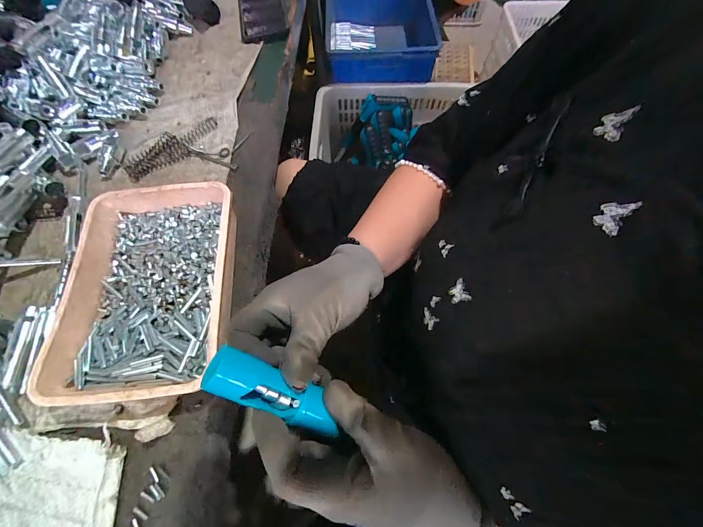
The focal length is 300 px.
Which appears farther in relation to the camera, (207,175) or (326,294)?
(207,175)

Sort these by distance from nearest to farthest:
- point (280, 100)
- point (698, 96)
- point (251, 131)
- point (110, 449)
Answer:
1. point (698, 96)
2. point (110, 449)
3. point (251, 131)
4. point (280, 100)

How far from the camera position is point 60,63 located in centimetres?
38.8

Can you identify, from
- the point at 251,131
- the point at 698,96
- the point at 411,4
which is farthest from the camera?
the point at 411,4

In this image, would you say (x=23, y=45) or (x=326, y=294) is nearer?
(x=326, y=294)

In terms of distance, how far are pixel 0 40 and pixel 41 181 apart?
187mm

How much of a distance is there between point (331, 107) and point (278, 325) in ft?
2.688

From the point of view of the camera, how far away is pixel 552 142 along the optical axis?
0.620 ft

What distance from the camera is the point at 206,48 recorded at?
0.470m

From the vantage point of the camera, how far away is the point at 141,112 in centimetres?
40.4

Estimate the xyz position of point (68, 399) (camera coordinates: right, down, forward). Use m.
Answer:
(-0.207, 0.100, 0.217)

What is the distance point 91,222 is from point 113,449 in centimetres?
20.4

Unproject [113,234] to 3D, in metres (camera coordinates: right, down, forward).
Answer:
(-0.251, -0.031, 0.312)

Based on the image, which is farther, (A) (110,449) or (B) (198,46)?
(B) (198,46)

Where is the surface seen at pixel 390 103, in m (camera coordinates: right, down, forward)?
(0.114, -0.462, 0.856)

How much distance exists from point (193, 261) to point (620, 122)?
342mm

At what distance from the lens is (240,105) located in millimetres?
402

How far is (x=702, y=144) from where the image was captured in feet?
0.460

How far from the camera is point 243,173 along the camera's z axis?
1.185 feet

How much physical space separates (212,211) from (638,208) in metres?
0.342

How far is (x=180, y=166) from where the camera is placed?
369 millimetres

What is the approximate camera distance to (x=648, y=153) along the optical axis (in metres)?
0.153

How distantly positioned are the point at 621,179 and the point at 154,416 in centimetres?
36.6
